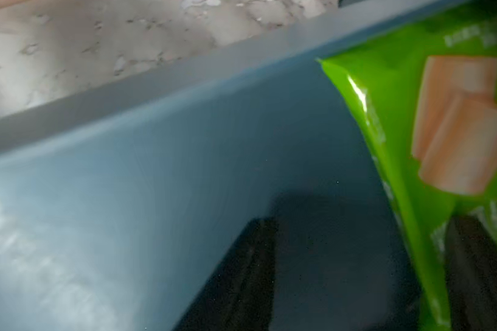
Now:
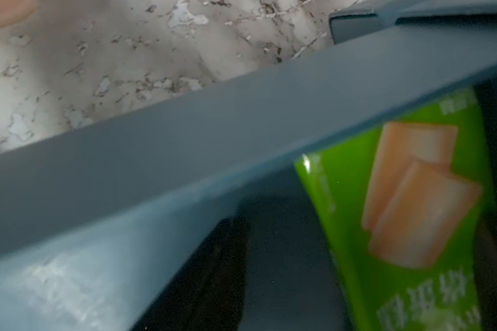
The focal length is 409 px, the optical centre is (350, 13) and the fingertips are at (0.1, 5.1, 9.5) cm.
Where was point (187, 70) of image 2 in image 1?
[199, 50]
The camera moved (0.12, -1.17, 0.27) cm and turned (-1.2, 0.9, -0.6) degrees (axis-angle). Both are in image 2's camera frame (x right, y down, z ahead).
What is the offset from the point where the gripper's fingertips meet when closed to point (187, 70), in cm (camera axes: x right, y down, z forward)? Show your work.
In image 1: (199, 50)
Lens distortion: small
Without the rotation = (199, 50) rotated by (1.2, -0.9, 0.6) degrees = (192, 40)
Parallax in y = 40 − 70 = -30 px
Pixels from centre = 40 − 13 = 27 px
Depth = (focal length × move down − pixels from centre × move ahead) ÷ parallax = (409 × (-1.17) − 27 × 0.27) ÷ (-30) = (-478.53 − 7.29) ÷ (-30) = -485.82 ÷ (-30) = 16.2 cm
Right of the camera ≈ -6.5 cm
Down from the camera ≈ 2.1 cm
Offset = (right, down, depth) − fingertips = (-6.5, 2.1, 16.2) − (0.1, 5.1, 9.5) = (-6.6, -3.0, 6.7) cm
If I closed now, would that point be between the fingertips? no
